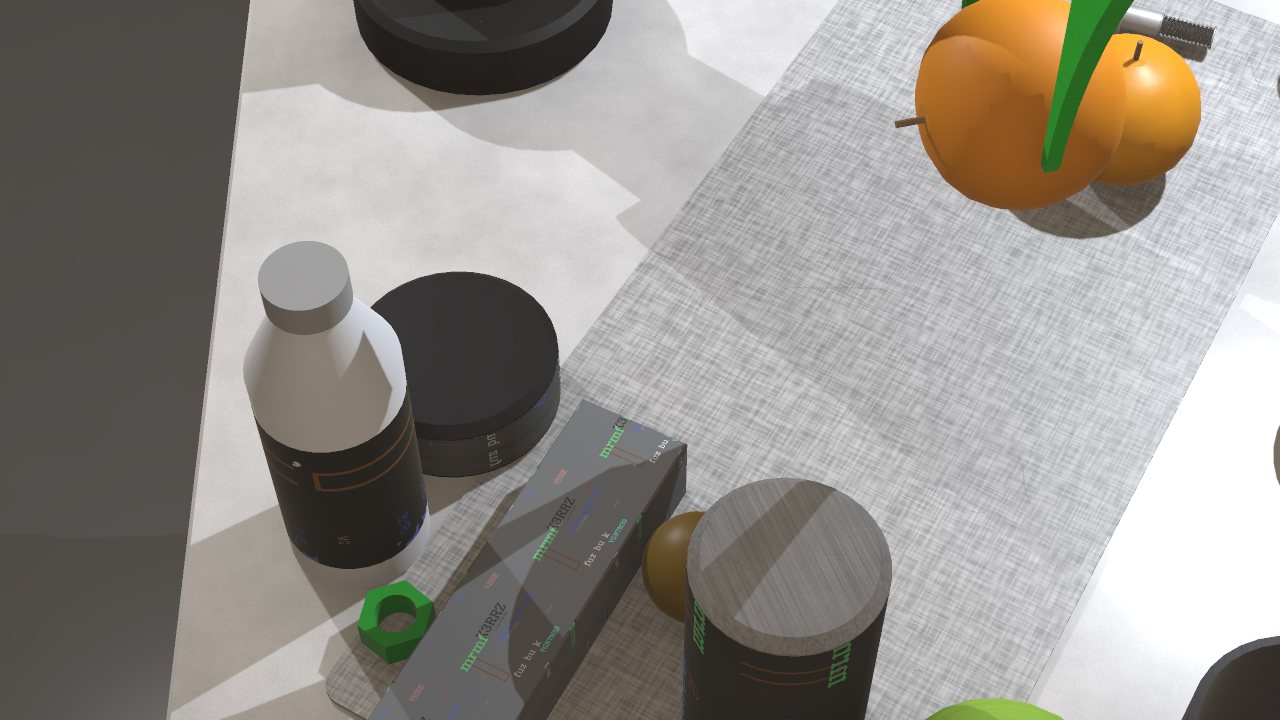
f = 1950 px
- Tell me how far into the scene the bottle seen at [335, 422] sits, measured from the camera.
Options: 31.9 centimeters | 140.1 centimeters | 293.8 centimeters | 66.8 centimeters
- 66.8 centimeters
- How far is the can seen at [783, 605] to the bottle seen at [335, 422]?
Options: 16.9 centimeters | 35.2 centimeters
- 16.9 centimeters
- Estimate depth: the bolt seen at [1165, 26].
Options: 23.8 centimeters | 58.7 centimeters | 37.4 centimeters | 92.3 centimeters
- 92.3 centimeters
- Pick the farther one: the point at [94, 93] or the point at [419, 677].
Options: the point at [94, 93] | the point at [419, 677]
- the point at [94, 93]
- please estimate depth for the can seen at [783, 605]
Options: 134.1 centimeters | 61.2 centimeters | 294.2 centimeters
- 61.2 centimeters
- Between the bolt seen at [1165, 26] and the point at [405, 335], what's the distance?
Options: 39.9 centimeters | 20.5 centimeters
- 39.9 centimeters
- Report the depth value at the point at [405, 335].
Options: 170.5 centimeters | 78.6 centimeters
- 78.6 centimeters
